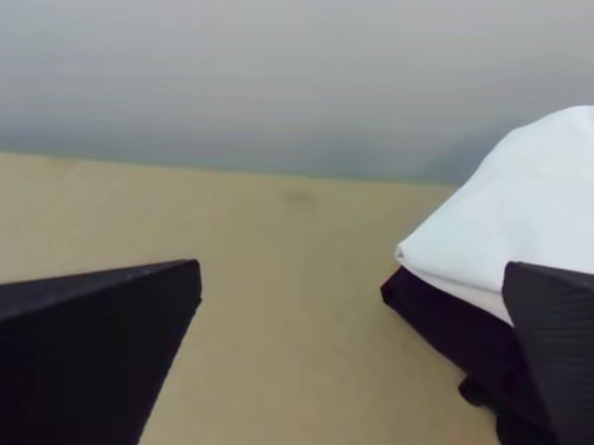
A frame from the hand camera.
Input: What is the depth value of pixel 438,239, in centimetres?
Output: Roughly 29.9 centimetres from the viewpoint.
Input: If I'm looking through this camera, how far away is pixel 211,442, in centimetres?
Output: Roughly 30.8 centimetres from the viewpoint.
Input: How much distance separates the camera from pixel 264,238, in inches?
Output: Looks like 18.7 inches.
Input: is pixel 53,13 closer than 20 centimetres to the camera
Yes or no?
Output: No.
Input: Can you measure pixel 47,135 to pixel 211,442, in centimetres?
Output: Estimated: 49.2 centimetres.
